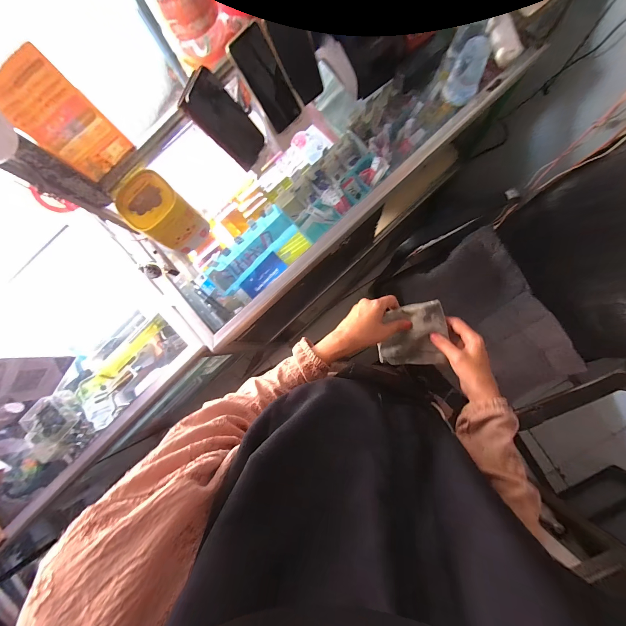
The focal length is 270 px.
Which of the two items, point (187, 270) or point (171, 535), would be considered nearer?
point (171, 535)

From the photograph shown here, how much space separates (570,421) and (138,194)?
1.82 m

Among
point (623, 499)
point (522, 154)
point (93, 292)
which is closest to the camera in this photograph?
point (522, 154)

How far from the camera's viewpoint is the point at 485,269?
36.28 inches

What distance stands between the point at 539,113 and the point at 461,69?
1.379 ft

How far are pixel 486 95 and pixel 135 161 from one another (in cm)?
73.8

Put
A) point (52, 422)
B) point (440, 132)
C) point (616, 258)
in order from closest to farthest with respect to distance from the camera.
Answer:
point (440, 132) → point (616, 258) → point (52, 422)

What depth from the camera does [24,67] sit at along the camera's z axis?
1.096 feet

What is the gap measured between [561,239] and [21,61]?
1.13 meters

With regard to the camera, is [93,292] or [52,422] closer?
[52,422]

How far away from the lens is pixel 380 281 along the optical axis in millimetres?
1037

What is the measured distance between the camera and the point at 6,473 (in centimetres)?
74.0

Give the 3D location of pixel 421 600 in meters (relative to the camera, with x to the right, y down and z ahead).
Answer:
(0.054, 0.142, 0.135)

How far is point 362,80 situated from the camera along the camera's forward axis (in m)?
0.58

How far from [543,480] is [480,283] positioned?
1.03 meters

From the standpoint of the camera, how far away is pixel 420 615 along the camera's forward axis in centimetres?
12.7

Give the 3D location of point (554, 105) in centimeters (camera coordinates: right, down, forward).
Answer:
(64.8, -55.8, 73.2)

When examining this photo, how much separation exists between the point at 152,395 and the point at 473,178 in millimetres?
1251

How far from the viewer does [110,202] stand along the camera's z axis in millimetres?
525

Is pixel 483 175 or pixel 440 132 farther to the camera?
pixel 483 175

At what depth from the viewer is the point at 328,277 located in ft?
3.74

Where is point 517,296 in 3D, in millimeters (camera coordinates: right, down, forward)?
(681, -56, 909)

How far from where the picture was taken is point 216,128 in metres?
0.52
